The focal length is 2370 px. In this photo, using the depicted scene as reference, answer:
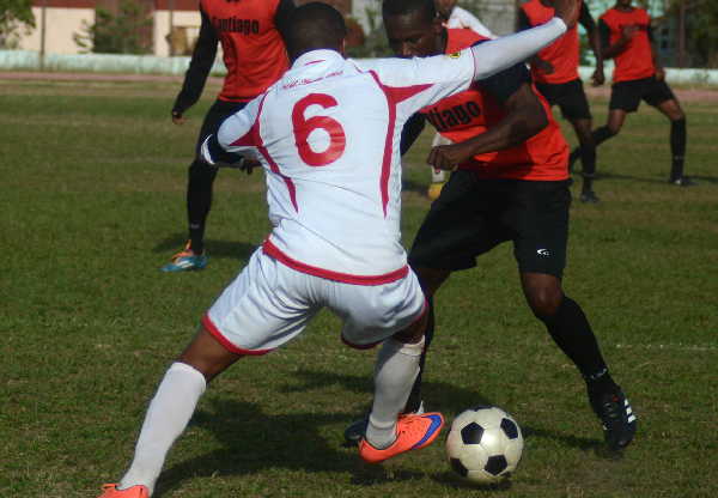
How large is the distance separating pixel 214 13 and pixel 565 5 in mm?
8521

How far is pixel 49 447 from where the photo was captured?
10328 mm

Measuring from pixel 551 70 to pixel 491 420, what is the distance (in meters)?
5.01

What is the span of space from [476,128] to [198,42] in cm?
816

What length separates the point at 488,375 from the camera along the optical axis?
42.5 ft

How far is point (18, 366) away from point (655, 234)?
10.7m

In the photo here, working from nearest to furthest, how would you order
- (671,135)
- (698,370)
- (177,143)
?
(698,370), (671,135), (177,143)

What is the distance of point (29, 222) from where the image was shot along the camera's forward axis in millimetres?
22031

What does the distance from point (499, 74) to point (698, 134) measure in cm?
3308

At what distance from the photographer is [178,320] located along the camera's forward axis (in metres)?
15.3

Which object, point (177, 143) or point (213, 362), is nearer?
point (213, 362)

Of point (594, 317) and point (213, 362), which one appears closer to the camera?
point (213, 362)

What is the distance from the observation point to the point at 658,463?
403 inches

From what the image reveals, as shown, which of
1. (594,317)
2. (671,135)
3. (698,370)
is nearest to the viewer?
(698,370)

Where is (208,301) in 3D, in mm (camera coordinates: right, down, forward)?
(-1046, 363, 16500)

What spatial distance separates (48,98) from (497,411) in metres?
43.1

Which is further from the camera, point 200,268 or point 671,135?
point 671,135

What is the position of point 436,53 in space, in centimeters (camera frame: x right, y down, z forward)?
(34, -85, 1032)

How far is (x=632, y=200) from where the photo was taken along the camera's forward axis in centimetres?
2672

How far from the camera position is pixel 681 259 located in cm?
2003

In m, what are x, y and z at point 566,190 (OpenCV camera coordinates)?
(0.97, -0.27, 11.09)

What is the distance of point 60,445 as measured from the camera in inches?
409

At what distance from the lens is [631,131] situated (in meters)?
44.6
